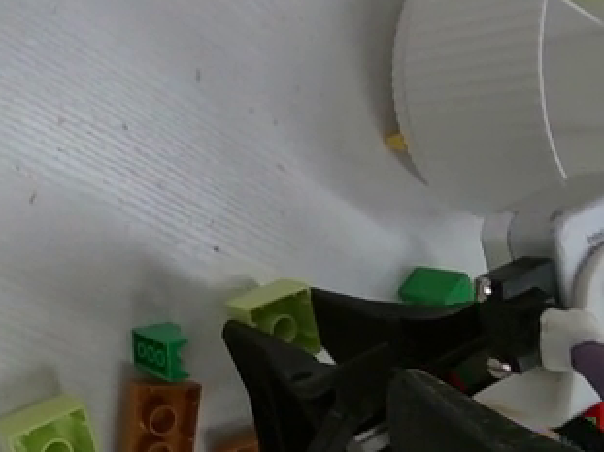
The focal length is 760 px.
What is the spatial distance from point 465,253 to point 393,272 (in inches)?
2.11

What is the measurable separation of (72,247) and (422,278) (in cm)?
18.6

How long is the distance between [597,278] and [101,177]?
7.38 inches

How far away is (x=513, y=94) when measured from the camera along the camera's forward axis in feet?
1.023

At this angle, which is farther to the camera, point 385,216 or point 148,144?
point 385,216

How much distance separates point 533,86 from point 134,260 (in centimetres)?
16.6

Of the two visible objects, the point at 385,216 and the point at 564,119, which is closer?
the point at 564,119

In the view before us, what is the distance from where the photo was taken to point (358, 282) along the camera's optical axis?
0.383 meters

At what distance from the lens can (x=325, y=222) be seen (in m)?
0.367

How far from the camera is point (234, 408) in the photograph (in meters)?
0.340

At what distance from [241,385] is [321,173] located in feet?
0.344

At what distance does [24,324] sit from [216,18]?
14.9 centimetres

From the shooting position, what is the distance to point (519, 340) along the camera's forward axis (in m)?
0.186

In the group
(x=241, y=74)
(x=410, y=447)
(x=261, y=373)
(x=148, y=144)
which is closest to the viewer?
(x=410, y=447)

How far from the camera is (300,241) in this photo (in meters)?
0.358

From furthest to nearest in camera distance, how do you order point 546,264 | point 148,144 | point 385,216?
point 385,216 > point 148,144 > point 546,264

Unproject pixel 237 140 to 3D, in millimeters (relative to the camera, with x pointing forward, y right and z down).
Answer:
(333, -28, -36)

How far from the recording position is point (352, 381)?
0.216 metres

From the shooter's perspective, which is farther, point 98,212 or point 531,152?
point 531,152

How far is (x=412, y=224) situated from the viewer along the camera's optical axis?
1.324 ft

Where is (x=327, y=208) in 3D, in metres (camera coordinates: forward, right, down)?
(0.367, 0.011, -0.008)

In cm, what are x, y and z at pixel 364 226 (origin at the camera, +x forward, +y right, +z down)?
(38.2, 2.9, 0.1)

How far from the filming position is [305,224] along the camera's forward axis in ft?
1.179
